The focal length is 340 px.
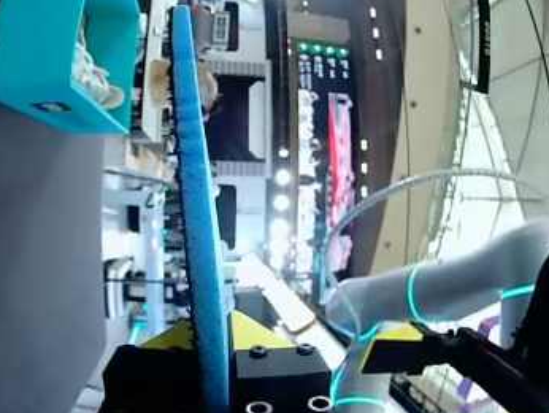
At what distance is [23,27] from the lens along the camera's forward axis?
0.28 meters

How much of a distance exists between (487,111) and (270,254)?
4793mm

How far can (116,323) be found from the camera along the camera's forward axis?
3791 millimetres

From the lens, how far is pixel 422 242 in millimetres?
5660

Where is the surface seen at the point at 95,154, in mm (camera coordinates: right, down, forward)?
(-493, -141, 831)

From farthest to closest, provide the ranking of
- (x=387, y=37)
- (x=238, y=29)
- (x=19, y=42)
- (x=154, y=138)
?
(x=238, y=29)
(x=387, y=37)
(x=154, y=138)
(x=19, y=42)

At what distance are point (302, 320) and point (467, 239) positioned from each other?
3208mm

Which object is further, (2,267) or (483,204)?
(483,204)

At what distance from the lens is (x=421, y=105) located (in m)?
5.28

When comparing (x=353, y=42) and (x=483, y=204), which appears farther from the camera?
(x=353, y=42)

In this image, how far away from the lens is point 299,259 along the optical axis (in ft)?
21.48

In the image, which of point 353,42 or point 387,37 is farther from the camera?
point 353,42

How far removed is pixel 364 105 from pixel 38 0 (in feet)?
22.21

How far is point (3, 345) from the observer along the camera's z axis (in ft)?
1.13

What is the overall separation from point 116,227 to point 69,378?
342.3 centimetres

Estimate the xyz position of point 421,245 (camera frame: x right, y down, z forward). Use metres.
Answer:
(2.691, 0.725, 5.692)

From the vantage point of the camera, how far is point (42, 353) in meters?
0.47

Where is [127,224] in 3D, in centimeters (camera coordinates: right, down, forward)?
(-190.4, 25.8, 409.0)

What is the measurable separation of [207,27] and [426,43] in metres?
3.80

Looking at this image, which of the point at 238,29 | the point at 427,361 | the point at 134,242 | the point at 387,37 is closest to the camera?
the point at 427,361

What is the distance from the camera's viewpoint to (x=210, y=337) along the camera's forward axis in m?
0.07

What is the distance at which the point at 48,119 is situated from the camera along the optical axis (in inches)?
18.29

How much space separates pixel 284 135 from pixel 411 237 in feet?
10.09
